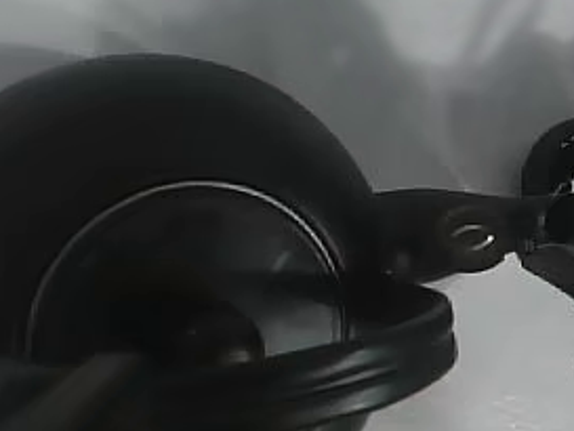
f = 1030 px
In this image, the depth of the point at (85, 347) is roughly nine inches.
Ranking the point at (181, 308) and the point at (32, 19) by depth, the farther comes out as the point at (32, 19).
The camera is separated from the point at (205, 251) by nine inches.
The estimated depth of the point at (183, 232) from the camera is nine inches.
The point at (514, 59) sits fourteen inches from the camera.
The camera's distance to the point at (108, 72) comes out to ten inches.
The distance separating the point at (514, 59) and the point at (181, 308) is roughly seven inches.
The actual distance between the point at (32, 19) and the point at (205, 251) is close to four inches.
